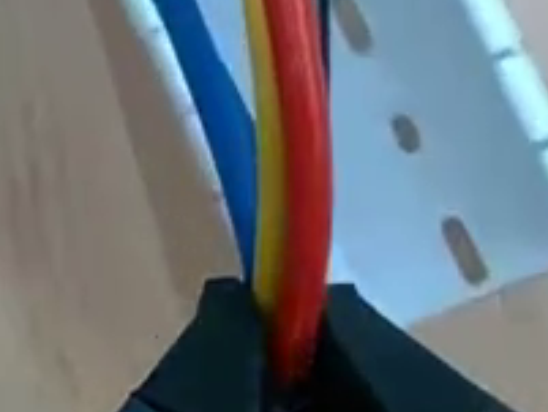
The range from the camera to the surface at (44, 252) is 199 mm.
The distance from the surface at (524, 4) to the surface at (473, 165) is 32 mm.
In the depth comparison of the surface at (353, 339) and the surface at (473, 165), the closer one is the surface at (353, 339).
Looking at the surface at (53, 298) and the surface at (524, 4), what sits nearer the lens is the surface at (524, 4).
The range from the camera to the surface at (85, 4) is 191 mm.
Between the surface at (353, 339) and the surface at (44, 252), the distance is 125 mm.
